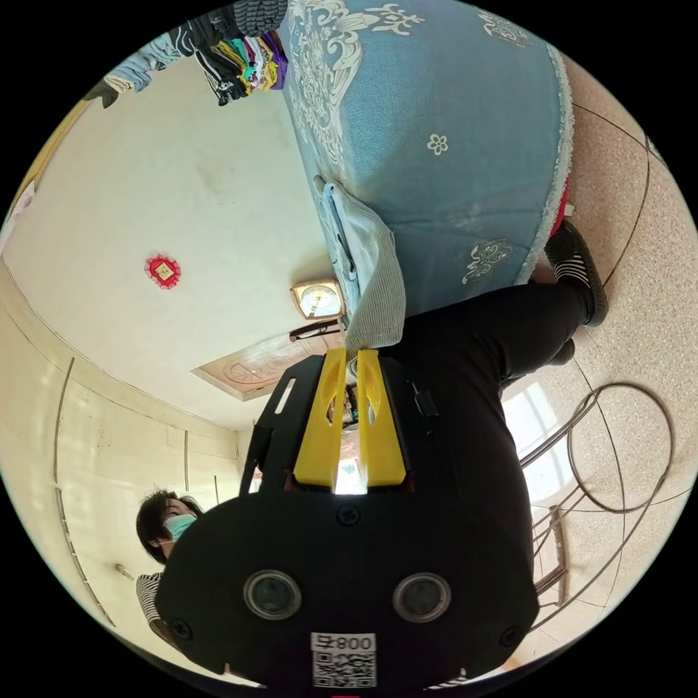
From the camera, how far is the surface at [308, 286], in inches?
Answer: 57.8 inches
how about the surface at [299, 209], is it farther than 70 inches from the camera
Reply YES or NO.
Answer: NO
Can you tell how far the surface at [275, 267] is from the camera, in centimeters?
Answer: 133.7 centimeters
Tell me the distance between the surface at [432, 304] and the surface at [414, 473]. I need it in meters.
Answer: 0.341 meters
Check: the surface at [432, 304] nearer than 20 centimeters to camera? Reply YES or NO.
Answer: NO
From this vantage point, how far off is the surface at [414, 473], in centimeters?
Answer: 5.8 centimeters
